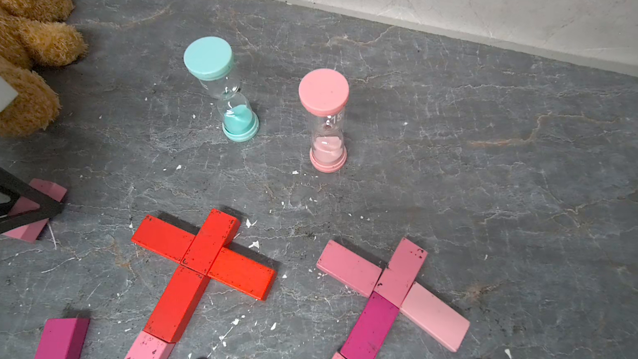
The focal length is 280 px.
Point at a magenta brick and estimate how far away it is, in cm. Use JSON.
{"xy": [370, 332], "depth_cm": 25.0}
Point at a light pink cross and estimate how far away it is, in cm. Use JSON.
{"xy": [393, 283], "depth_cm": 26.3}
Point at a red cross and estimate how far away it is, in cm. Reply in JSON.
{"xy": [204, 257], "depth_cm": 27.2}
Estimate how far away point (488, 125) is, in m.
0.345
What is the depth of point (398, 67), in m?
0.378
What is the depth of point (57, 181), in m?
0.316
